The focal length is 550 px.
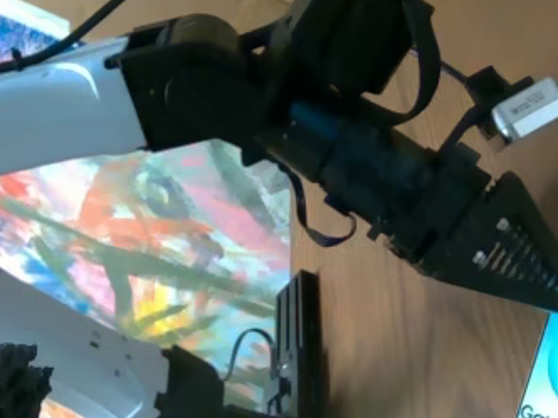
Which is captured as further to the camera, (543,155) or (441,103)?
(441,103)

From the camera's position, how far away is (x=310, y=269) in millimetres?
663

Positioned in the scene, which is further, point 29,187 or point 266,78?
point 29,187

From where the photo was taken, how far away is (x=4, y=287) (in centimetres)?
37.1

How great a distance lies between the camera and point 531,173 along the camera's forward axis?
1.267 ft

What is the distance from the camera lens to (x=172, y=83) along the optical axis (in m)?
0.27

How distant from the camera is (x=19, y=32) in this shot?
0.84m

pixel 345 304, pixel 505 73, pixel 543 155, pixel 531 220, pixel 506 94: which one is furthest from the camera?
pixel 345 304

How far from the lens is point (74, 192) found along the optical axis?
1065 mm

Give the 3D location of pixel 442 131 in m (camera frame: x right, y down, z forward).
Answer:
(0.154, -0.073, 0.508)

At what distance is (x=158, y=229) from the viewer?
112.4 cm

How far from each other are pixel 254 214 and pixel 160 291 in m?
0.33

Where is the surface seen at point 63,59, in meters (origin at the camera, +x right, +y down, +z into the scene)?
(-0.110, -0.076, 0.272)

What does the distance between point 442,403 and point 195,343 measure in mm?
1051

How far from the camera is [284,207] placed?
1066 mm

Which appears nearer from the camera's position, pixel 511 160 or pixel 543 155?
pixel 543 155

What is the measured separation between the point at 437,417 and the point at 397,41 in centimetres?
26.0

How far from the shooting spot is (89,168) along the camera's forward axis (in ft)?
3.36

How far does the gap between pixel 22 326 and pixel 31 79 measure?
0.599 ft

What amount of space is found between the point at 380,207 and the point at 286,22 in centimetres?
11.3

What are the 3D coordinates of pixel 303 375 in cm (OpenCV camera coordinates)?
(2.3, 15.8, 53.4)

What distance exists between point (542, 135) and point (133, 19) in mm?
631

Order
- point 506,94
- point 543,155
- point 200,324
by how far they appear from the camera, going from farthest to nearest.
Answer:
point 200,324
point 543,155
point 506,94
